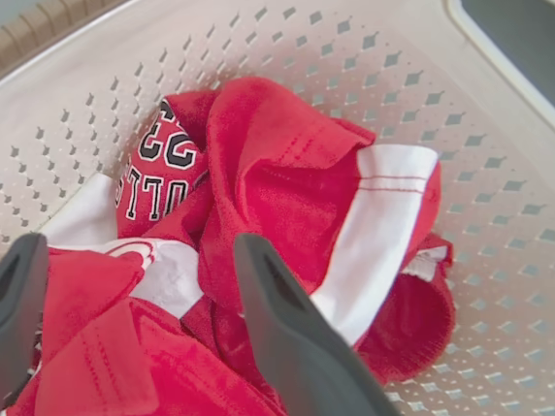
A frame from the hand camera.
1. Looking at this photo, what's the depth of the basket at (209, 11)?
0.217 m.
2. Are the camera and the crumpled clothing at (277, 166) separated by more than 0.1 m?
Yes.
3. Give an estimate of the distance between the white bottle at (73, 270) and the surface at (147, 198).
White bottle not found.
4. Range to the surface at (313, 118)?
0.207 m.
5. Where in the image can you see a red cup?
Not in frame.
